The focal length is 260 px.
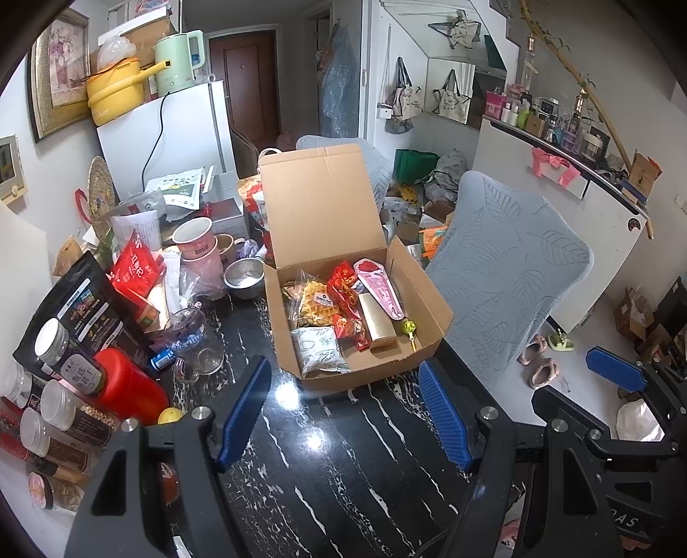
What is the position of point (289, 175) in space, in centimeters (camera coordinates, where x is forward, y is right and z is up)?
(49.8, -10.9, 23.5)

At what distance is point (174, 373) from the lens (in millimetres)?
420

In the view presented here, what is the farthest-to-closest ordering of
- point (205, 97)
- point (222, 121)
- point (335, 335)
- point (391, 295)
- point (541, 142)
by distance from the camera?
point (541, 142) > point (222, 121) > point (205, 97) > point (391, 295) > point (335, 335)

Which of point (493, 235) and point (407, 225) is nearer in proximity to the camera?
point (493, 235)

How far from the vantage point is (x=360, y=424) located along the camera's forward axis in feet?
1.242

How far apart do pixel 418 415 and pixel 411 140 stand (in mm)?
2231

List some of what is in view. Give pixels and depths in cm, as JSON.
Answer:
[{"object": "gold bar-shaped pack", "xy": [377, 322], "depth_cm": 45.3}, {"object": "pink pouch", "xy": [380, 287], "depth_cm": 49.3}, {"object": "white packet", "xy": [320, 350], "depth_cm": 41.7}, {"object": "green lollipop", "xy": [408, 329], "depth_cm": 47.4}, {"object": "brown cardboard box", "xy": [365, 344], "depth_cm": 46.8}]

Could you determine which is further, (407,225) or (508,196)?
(407,225)

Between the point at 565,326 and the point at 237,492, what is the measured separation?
184.8 cm

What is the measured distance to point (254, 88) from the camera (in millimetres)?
2655

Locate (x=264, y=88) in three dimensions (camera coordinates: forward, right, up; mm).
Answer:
(2724, -1070, 2781)

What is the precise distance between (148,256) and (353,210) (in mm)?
444

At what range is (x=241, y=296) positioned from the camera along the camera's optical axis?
533mm

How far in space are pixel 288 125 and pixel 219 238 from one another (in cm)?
317.0

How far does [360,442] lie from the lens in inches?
14.10

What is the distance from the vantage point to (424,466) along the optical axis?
32.5 cm

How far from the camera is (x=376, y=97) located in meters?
1.539

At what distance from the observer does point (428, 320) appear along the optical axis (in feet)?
1.424
